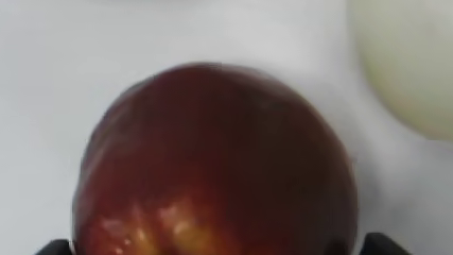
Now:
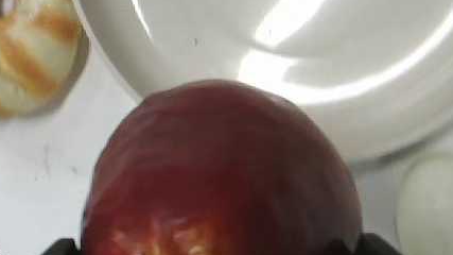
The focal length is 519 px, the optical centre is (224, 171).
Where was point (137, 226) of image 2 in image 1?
moved
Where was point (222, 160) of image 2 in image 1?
moved
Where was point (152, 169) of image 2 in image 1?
moved
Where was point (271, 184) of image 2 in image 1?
moved
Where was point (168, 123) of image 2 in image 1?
moved
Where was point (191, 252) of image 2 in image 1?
moved
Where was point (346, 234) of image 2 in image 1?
on the gripper
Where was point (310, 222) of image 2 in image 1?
moved
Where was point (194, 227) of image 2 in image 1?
moved
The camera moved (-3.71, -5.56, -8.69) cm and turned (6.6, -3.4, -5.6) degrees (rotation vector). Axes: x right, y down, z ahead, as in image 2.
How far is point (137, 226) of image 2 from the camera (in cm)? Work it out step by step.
Same point in image 1: it moved, so can't triangulate
Estimated depth ≈ 9.6 cm
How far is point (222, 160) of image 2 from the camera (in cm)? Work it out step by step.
Same point in image 1: it moved, so can't triangulate
Estimated depth ≈ 10.1 cm
